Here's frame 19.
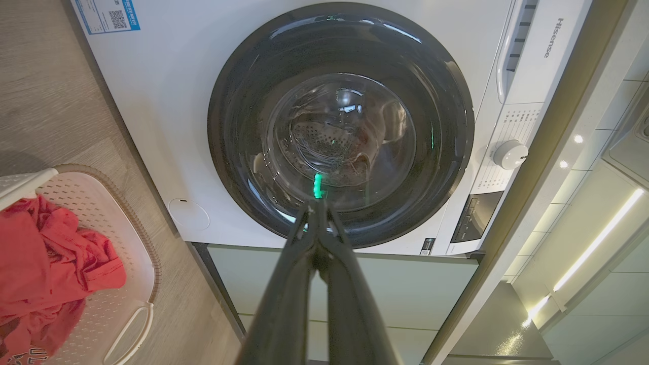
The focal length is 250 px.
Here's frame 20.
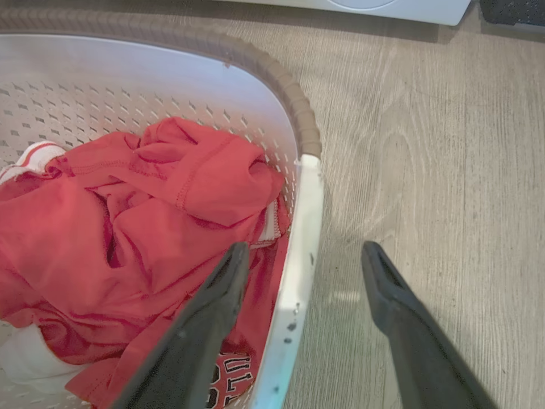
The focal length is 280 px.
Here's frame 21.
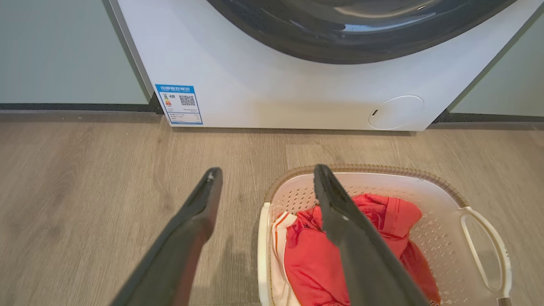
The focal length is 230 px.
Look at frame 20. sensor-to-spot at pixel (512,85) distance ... 30.8cm
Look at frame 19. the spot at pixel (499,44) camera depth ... 35.9cm
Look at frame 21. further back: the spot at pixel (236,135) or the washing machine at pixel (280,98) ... the spot at pixel (236,135)
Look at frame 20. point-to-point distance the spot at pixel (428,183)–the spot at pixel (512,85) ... 17.6cm
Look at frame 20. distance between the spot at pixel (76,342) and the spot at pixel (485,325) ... 34.7cm
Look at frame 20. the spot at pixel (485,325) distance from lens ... 24.2cm
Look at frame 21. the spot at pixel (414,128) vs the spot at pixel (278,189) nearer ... the spot at pixel (278,189)
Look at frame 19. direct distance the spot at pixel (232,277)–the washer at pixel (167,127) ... 54.6cm
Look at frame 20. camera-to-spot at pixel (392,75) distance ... 33.2cm
